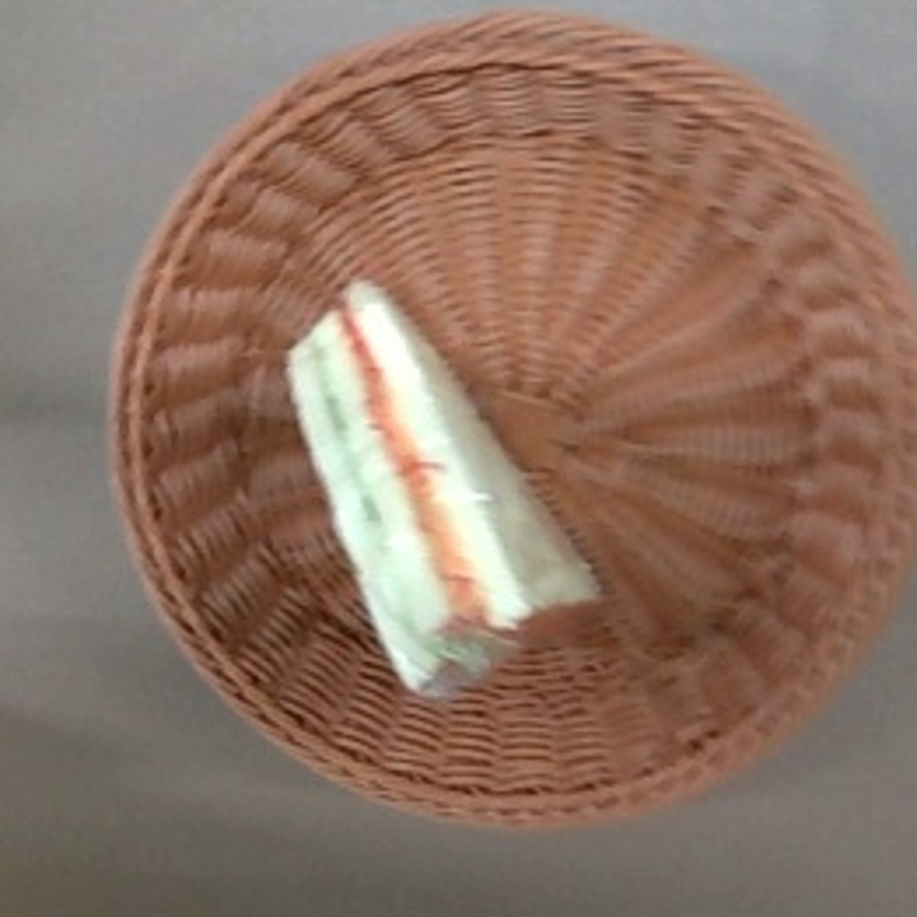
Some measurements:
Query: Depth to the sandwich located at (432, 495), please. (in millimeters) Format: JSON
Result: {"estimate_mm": 446}
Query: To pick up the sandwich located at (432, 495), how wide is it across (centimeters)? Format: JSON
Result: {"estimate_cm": 6}
